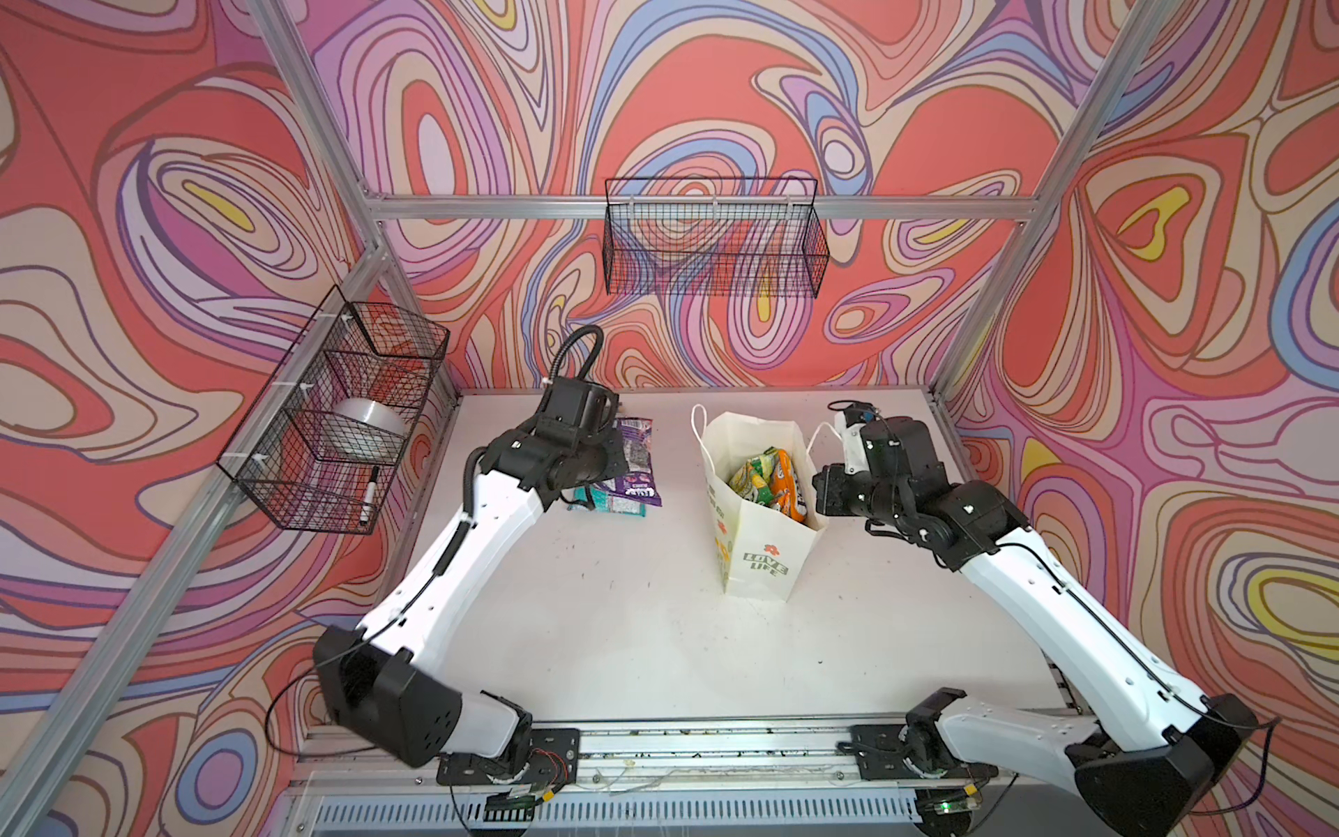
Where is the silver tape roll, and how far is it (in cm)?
(372, 418), 74.9 cm
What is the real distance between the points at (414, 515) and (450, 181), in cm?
65.2
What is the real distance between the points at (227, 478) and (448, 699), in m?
0.407
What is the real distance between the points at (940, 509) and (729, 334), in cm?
75.1
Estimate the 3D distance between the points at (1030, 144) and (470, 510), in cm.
104.3
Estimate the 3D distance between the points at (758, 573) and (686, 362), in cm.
57.1
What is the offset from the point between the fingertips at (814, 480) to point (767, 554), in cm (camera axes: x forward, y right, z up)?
4.5, -6.2, -11.9
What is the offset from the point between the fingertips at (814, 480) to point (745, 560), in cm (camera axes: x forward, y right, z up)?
7.0, -9.2, -13.5
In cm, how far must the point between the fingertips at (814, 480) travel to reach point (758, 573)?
19.4
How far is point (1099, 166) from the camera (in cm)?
81.8
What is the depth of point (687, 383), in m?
1.274
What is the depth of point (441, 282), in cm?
104.6
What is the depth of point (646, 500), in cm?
77.4
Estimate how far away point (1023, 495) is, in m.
0.990
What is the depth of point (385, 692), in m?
0.389
